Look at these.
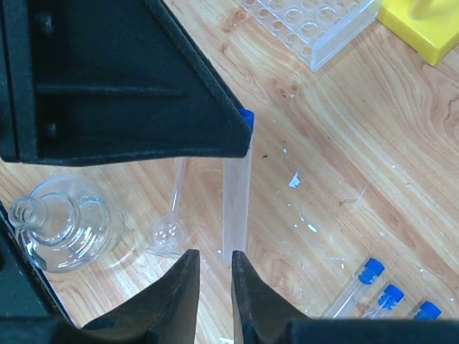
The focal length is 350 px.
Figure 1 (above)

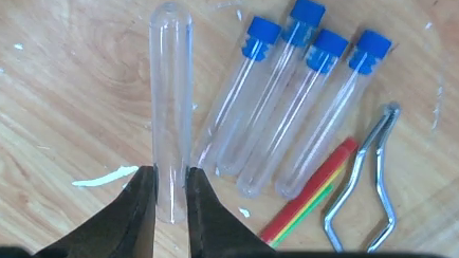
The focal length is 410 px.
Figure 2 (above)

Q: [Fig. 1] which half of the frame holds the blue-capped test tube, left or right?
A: Right
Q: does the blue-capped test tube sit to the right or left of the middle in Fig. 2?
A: Right
